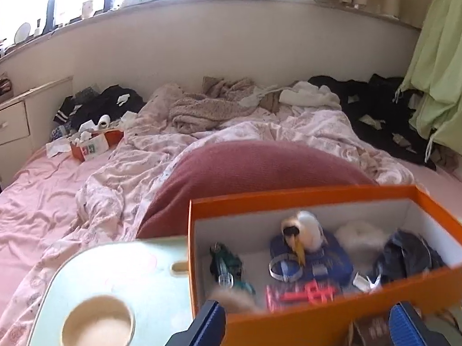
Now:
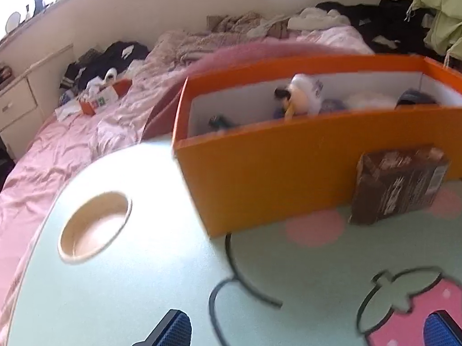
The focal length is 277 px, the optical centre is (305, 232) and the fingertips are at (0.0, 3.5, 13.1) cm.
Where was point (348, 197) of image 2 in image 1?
[336, 343]
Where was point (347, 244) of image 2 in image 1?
out of view
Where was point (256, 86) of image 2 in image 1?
[258, 215]
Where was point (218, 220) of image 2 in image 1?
out of view
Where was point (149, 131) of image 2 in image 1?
[145, 229]
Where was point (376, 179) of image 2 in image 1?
out of view
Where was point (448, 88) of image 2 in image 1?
[432, 219]
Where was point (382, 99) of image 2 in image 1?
[371, 233]
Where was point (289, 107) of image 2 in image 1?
[297, 246]
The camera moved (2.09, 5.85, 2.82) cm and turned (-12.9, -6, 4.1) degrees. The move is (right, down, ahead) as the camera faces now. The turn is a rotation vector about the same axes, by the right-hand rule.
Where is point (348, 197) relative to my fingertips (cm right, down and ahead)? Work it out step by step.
Same point in image 1: (336, 343)
Lens distortion: too large to triangulate
Depth ~ 17.1 cm
Right of the camera = (x - centre x) * depth / focal length = (348 - 305) * 17.1 / 277 = 2.7 cm
Down from the camera = (y - centre y) * depth / focal length = (197 - 232) * 17.1 / 277 = -2.2 cm
Offset = (right, down, depth) - fingertips = (2.7, -2.2, 17.1) - (0.0, 3.5, 13.1) = (2.7, -5.7, 4.0) cm
Between the fingers? no
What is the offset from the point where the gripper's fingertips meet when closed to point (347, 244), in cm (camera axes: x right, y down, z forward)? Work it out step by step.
Same point in image 1: out of view, so can't triangulate
Depth ~ 15.7 cm
Right of the camera = (x - centre x) * depth / focal length = (347 - 305) * 15.7 / 277 = 2.4 cm
Down from the camera = (y - centre y) * depth / focal length = (244 - 232) * 15.7 / 277 = 0.7 cm
Offset = (right, down, depth) - fingertips = (2.4, 0.7, 15.7) - (0.0, 3.5, 13.1) = (2.4, -2.8, 2.6) cm
Between the fingers? no
